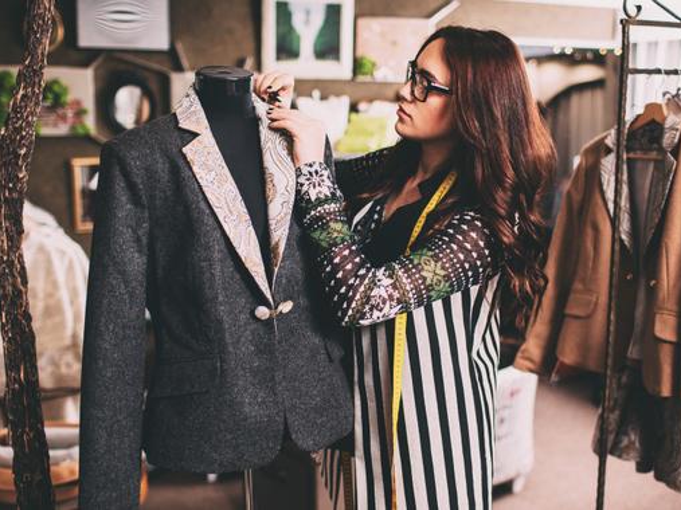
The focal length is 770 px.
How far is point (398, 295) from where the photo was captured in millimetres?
1364

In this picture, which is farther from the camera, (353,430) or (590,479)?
(590,479)

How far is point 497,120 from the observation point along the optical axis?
1412mm

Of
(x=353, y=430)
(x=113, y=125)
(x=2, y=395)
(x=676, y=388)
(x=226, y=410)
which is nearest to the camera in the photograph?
(x=226, y=410)

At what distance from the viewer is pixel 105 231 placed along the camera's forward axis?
3.88 ft

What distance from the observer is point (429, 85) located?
1.46 metres

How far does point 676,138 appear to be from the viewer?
199 cm

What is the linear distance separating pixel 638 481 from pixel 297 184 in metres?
2.60

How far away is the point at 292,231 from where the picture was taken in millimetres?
1343

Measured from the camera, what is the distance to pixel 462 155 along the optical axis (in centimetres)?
151

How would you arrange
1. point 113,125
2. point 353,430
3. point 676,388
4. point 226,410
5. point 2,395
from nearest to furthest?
1. point 226,410
2. point 353,430
3. point 676,388
4. point 2,395
5. point 113,125

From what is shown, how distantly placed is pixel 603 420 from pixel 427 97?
108cm

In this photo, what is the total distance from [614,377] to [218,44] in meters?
2.85

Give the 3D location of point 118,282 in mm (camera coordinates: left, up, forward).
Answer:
(340, -42, 1188)

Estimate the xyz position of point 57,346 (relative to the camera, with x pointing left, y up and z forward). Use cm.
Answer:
(118, -38, 323)

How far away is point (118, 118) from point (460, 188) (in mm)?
2911

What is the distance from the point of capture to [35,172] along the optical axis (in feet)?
13.0

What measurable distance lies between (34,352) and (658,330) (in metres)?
1.48

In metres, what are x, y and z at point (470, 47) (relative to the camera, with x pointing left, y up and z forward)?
(-0.25, 0.39, 1.44)

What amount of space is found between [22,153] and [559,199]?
387 centimetres

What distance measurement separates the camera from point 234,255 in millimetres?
1259

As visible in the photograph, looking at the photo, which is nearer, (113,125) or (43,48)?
(43,48)
